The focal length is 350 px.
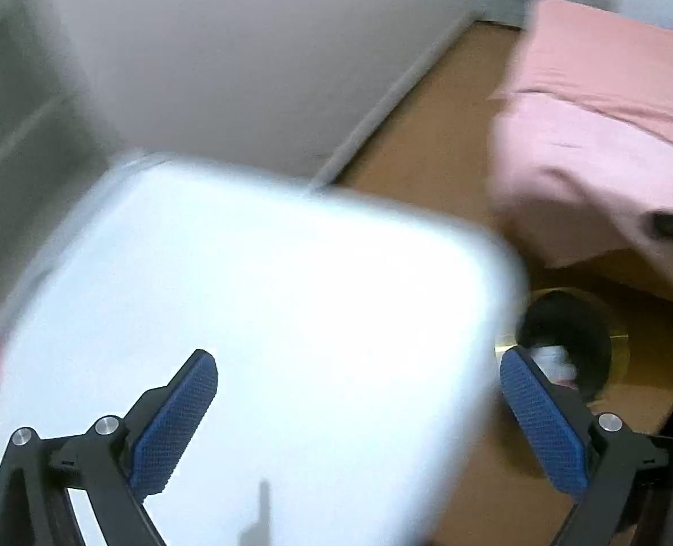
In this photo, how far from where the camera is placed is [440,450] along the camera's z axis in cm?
14.1

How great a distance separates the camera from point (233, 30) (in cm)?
62.9

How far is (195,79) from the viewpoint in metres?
0.611

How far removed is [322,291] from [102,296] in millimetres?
188

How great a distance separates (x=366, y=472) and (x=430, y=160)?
126.1 centimetres

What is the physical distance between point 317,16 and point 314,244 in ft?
3.112

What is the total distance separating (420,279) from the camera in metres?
0.195

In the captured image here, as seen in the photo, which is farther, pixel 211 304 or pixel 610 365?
pixel 610 365

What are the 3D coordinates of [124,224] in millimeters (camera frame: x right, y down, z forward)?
(-203, -43, 289)

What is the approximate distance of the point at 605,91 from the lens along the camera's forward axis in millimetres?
645

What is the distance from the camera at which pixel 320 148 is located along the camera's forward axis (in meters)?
1.078

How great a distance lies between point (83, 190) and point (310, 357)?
1.265 feet

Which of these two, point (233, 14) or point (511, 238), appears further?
point (511, 238)

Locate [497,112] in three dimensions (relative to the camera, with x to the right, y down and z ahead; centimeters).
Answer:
(73.1, -73.0, 136.4)

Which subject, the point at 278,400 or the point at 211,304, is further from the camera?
the point at 211,304

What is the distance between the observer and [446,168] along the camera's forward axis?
1207 mm

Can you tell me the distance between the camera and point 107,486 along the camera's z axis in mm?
47

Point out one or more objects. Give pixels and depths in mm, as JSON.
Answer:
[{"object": "white table", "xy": [240, 311], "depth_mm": 207}, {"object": "pink bed cover", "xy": [640, 122], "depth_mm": 565}]
